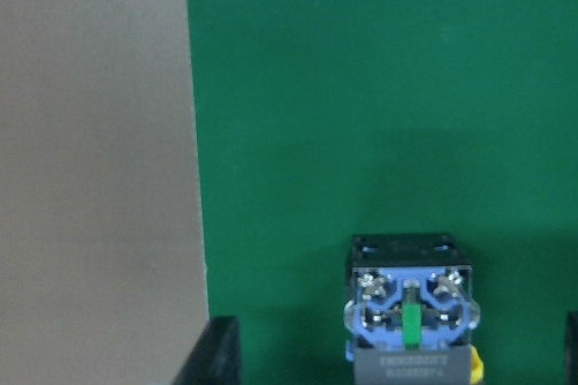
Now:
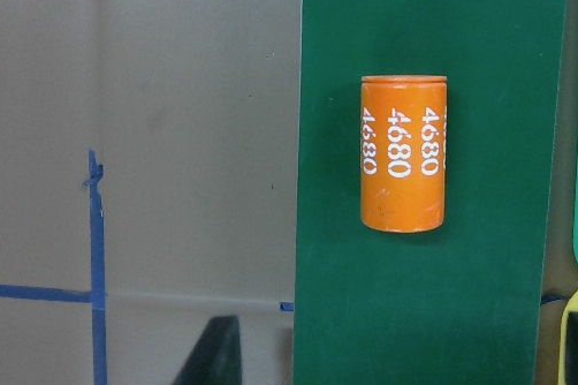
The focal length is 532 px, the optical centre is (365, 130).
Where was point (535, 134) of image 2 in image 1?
out of view
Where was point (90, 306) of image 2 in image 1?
out of view
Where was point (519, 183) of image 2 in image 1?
out of view
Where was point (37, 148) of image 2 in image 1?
out of view
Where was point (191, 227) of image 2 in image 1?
out of view
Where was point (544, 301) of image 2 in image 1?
out of view
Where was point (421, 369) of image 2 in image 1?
out of view
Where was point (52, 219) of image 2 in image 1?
out of view
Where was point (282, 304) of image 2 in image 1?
out of view
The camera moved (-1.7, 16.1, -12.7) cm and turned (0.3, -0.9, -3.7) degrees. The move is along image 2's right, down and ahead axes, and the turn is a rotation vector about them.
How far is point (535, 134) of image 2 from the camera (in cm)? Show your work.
Same point in image 1: out of view, so can't triangulate
Depth ≈ 30.7 cm
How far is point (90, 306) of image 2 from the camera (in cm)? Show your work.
Same point in image 1: out of view, so can't triangulate
Depth ≈ 40.0 cm
